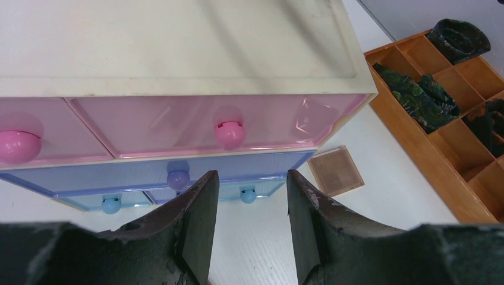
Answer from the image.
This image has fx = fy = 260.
**Current distance from fingertips to the pink drawer at 161,126?
Options: 59 millimeters | 16 millimeters | 8 millimeters | 31 millimeters**
59 millimeters

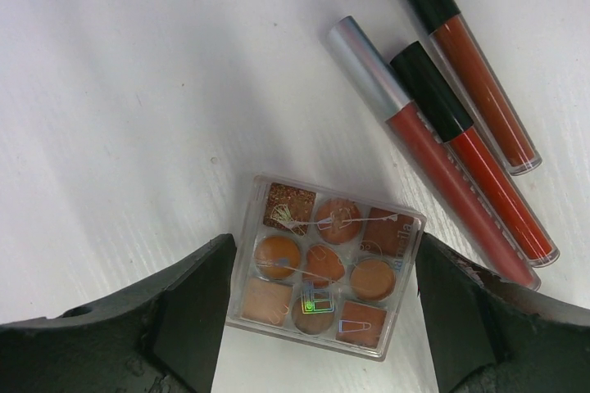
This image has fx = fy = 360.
**Current distance from fingertips to the glitter eyeshadow palette? A rough figure will do.**
4 millimeters.

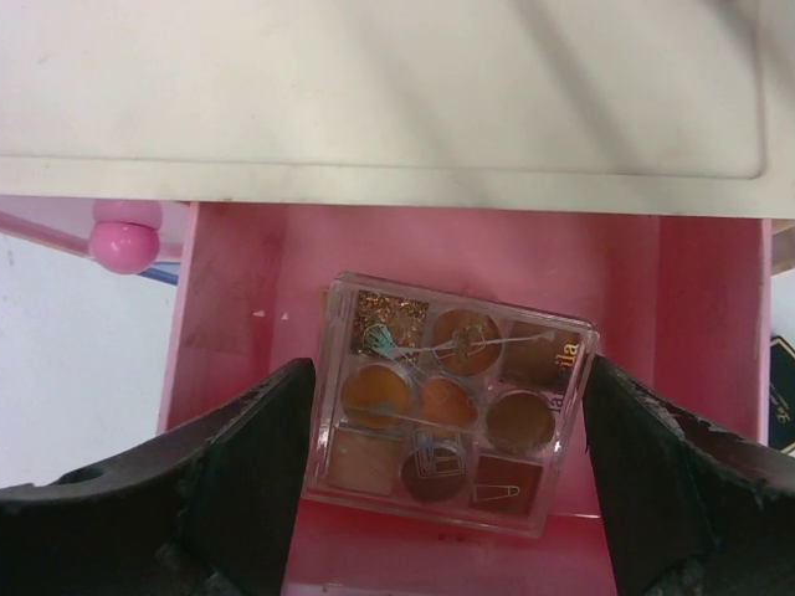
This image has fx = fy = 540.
**Current distance from fingertips to the pink drawer knob?
Options: 106 millimeters | 31 millimeters | 17 millimeters | 58 millimeters**
106 millimeters

